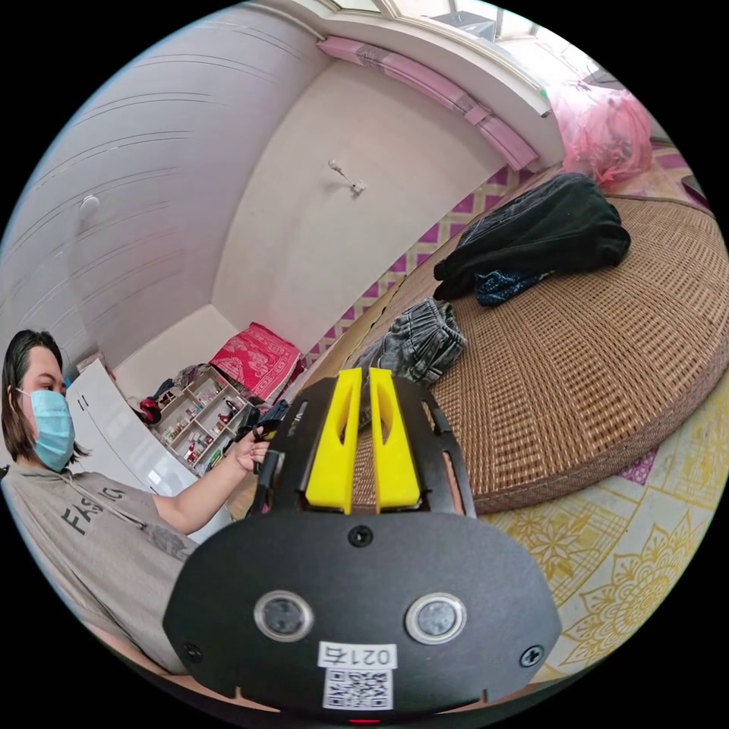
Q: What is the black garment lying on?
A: It's lying on the brown woven mat covering the bed.
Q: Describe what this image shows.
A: A fisheye view past a black gripper with yellow fingers shows a bedroom with clothes on a woven-mat bed and a masked person standing at the left.
Q: how much further is pixel [282, 248] than the bunched jeans at [414, 345] from the cam
A: Just about 7.2 feet.
Q: what depth is pixel [309, 242] at
A: It's roughly 8.0 feet from the lens.
Q: What's the z-distance of pixel [450, 262] from the camera?
A: The depth is 1.8 feet.
Q: Depth check: is pixel [344, 250] in front of pixel [490, 202] from the camera's point of view?
A: No
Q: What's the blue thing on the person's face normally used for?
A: It's a face mask, worn over the nose and mouth to block germs and dust.
